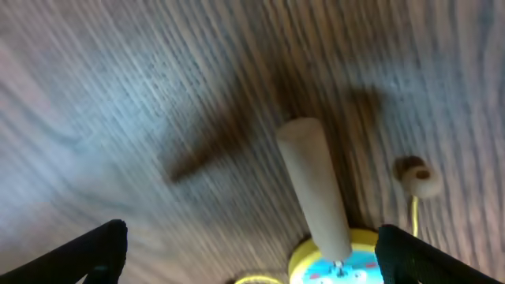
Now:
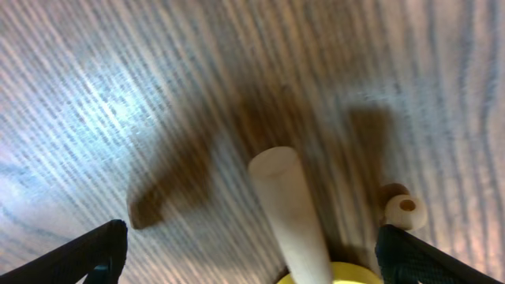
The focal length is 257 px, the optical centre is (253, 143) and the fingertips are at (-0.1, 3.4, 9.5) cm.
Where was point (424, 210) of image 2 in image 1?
[439, 180]
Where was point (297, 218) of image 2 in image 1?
[319, 180]
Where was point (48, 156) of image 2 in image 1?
[99, 127]
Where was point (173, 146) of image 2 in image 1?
[207, 118]
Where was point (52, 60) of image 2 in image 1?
[104, 41]
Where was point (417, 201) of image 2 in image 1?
[433, 172]
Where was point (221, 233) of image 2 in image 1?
[247, 199]
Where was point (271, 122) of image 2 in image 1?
[297, 96]
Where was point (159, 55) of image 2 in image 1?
[198, 34]
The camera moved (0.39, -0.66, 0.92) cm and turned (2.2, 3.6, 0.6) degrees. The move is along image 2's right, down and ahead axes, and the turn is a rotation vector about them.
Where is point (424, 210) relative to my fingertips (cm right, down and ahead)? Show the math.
Same point in image 1: (439, 180)
Lens distortion: small
Corrected for the turn = (439, 180) rotated by (-2.2, -3.6, -0.6) degrees = (417, 187)
Disparity in y = 187 - 210 = -23 px
Pixels from centre = 187 - 143 = 44 px
Depth = (focal length * move down - pixels from centre * move ahead) / disparity = (257 * (-0.66) - 44 * 0.92) / (-23) = (-169.62 - 40.48) / (-23) = -210.1 / (-23) = 9.1 cm
Right of the camera = (x - centre x) * depth / focal length = (424 - 253) * 9.1 / 257 = 6.1 cm
Down from the camera = (y - centre y) * depth / focal length = (210 - 143) * 9.1 / 257 = 2.4 cm
Offset = (right, down, depth) - fingertips = (6.1, 2.4, 9.1) - (-0.1, 3.4, 9.5) = (6.2, -1.0, -0.4) cm
Between the fingers? no
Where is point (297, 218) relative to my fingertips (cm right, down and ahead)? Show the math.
Same point in image 1: (319, 180)
Lens distortion: small
Corrected for the turn = (319, 180) rotated by (-2.2, -3.6, -0.6) degrees = (303, 189)
Disparity in y = 189 - 218 = -29 px
Pixels from centre = 189 - 143 = 46 px
Depth = (focal length * move down - pixels from centre * move ahead) / disparity = (257 * (-0.66) - 46 * 0.92) / (-29) = (-169.62 - 42.32) / (-29) = -211.94 / (-29) = 7.3 cm
Right of the camera = (x - centre x) * depth / focal length = (297 - 253) * 7.3 / 257 = 1.2 cm
Down from the camera = (y - centre y) * depth / focal length = (218 - 143) * 7.3 / 257 = 2.1 cm
Offset = (right, down, depth) - fingertips = (1.2, 2.1, 7.3) - (-0.1, 3.4, 9.5) = (1.3, -1.3, -2.2) cm
Between the fingers? no
